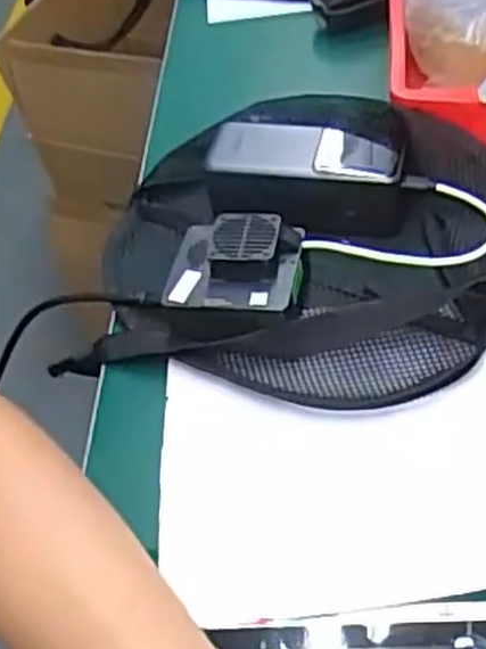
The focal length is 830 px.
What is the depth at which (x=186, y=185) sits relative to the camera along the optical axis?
0.599 meters

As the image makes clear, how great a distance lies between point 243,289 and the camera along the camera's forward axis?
490mm

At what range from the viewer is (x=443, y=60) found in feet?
2.025

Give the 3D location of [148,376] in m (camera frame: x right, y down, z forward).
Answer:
(-0.056, 0.033, 0.508)

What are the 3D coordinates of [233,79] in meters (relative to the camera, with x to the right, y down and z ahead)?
(-0.006, -0.244, 0.851)

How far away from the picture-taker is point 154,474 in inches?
20.83

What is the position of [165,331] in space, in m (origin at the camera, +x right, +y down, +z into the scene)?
(-0.046, 0.006, 0.513)

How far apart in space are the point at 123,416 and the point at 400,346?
0.176 metres

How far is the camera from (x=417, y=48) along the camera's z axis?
0.626 meters

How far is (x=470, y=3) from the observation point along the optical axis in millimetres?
583

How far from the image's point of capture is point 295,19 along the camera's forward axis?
76.5 centimetres

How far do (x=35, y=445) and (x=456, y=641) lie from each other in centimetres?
22.1

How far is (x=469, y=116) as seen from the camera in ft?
1.703

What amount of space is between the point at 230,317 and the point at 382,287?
3.74 inches

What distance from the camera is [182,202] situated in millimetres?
594
